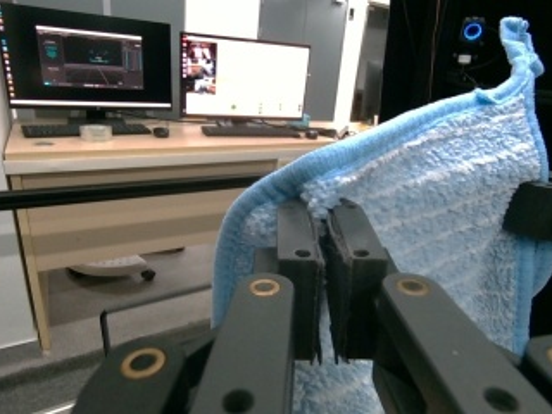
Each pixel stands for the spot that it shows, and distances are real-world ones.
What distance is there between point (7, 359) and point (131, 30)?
1294 mm

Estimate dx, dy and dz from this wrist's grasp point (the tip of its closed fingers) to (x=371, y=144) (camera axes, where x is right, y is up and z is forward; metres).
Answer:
(0.023, 0.029, 0.016)

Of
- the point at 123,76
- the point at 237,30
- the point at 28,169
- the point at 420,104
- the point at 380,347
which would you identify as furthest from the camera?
the point at 237,30

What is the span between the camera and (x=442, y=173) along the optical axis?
0.136 m

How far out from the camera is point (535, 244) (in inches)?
6.38

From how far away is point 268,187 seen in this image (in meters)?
0.117

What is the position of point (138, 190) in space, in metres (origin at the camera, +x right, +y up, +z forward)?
(-0.368, 0.044, 1.006)

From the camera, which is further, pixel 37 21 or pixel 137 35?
pixel 137 35

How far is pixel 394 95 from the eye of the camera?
4.548 feet

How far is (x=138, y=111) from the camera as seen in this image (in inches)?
64.14

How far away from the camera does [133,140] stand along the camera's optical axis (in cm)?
138.8

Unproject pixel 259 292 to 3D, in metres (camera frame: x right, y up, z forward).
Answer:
(-0.003, -0.016, 0.071)

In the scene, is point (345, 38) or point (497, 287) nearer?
point (497, 287)

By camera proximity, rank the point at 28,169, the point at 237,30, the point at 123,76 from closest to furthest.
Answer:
the point at 28,169
the point at 123,76
the point at 237,30

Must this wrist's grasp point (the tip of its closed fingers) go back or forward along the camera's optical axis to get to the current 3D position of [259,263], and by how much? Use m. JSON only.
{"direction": "back", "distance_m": 0.024}

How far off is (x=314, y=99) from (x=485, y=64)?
2.193m

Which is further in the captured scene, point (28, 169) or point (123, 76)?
point (123, 76)

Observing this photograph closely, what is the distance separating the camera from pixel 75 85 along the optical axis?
1463 mm

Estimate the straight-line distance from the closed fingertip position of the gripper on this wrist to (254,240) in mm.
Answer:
19

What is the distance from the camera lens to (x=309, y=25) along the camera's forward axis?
3.151 meters

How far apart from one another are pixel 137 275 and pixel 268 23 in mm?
2188

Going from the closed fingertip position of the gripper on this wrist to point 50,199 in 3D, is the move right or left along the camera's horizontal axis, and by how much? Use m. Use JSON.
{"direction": "left", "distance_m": 0.557}

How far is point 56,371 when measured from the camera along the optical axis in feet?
4.177

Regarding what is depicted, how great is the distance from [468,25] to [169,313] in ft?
5.269

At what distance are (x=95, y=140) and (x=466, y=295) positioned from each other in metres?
1.356

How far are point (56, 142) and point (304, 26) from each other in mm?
2490

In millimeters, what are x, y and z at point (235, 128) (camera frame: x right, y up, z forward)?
(-186, 361, 1725)
